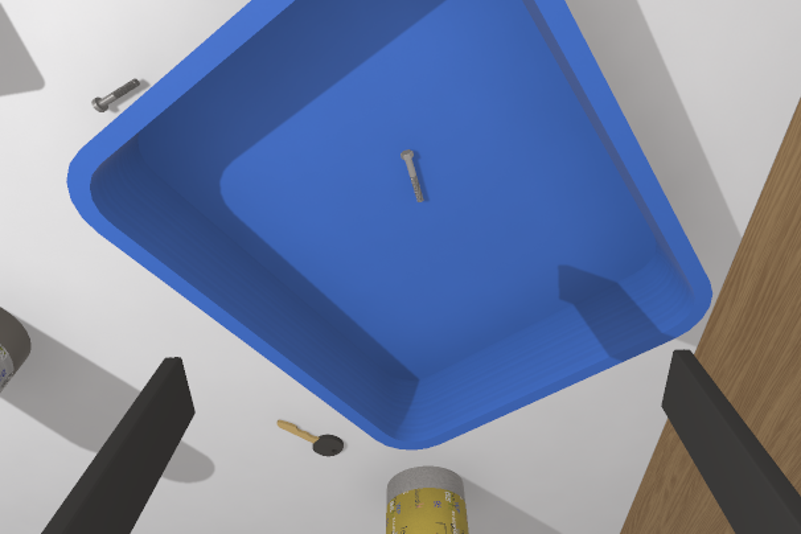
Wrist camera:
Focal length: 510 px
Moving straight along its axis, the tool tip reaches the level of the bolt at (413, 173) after twelve centimetres.
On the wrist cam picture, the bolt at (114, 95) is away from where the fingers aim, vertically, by four centimetres up.
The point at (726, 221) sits twenty centimetres from the gripper's fingertips.
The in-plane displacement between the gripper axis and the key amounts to seven centimetres to the left and eighteen centimetres down.
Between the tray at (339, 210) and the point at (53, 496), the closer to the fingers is the tray at (339, 210).
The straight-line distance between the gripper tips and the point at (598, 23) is fifteen centimetres.
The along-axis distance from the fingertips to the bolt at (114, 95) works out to eleven centimetres.
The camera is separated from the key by thirty-two centimetres.
